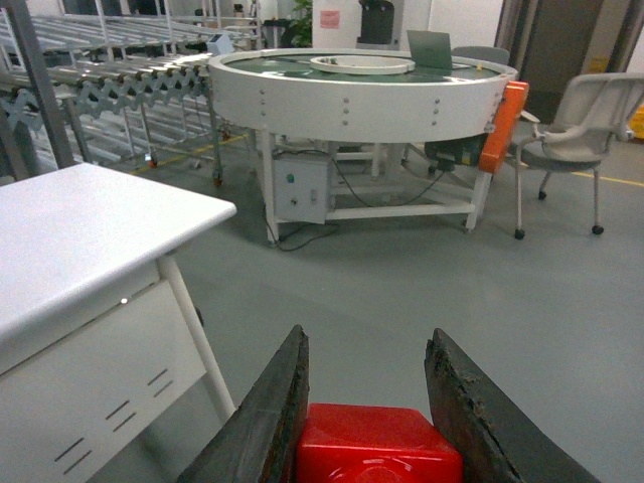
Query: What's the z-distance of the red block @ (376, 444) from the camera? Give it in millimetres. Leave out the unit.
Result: 77
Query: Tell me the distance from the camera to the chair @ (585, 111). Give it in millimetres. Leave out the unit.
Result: 1927
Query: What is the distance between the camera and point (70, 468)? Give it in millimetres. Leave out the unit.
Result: 718
